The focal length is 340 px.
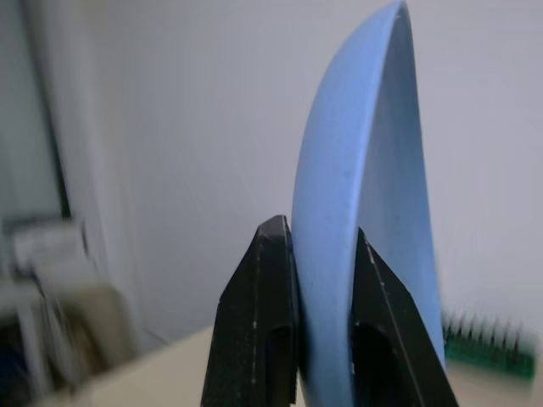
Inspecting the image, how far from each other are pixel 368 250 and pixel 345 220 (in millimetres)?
11

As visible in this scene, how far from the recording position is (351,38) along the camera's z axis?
8.1cm

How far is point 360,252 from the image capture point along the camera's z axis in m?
0.067

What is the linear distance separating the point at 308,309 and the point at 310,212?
19mm

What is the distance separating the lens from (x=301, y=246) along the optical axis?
0.224ft

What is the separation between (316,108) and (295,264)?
0.035 metres

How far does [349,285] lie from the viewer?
62 mm

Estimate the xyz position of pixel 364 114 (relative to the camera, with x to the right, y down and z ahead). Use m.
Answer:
(0.019, -0.017, 0.064)

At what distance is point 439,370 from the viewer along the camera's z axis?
56 millimetres

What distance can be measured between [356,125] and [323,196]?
0.050ft

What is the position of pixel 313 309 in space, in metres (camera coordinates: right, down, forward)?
(0.009, 0.020, 0.064)

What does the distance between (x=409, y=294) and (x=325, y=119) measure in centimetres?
3.9

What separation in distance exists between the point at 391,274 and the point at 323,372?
23mm

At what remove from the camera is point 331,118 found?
68mm

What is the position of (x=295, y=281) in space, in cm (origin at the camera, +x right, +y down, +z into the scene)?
(0.6, 1.6, 6.6)

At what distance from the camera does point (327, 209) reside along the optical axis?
0.211ft

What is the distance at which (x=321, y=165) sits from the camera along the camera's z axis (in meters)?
0.067

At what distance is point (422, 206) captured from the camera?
0.204 metres
